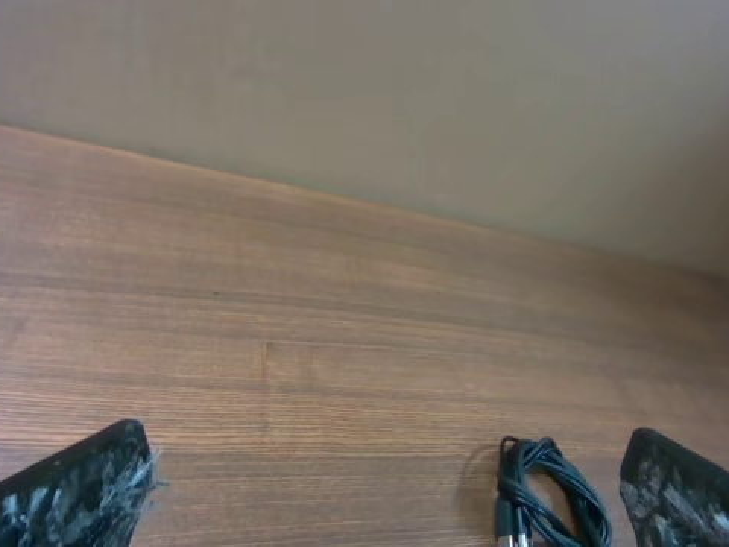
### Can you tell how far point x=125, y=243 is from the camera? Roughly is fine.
About 44 centimeters

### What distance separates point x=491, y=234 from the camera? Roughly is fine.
About 70 centimeters

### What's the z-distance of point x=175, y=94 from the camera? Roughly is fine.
About 55 centimeters

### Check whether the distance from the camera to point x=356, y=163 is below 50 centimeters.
No

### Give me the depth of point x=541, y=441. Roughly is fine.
About 37 centimeters

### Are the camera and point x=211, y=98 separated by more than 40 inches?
No

